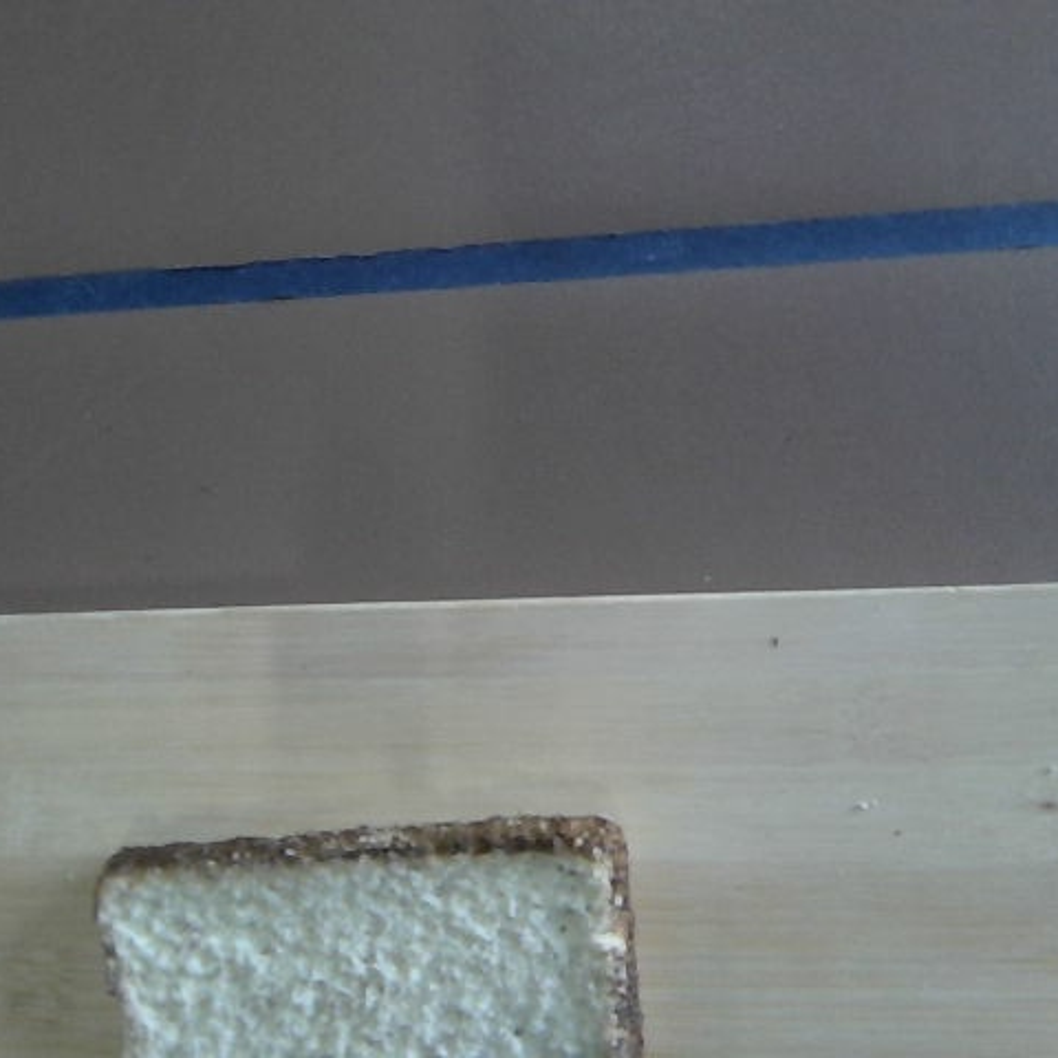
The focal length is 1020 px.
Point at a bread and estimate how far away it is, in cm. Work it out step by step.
Location: (437, 937)
Edges: (102, 936), (631, 936)
Size in pixels = 631 − 102 = 529 px
Actual size ≈ 11.1 cm
Depth = focal length × actual size ÷ size in pixels = 1020 × 11.1 ÷ 529 = 21.4 cm
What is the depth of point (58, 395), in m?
0.25
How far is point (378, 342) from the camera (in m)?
0.24
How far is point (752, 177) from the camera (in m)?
0.23
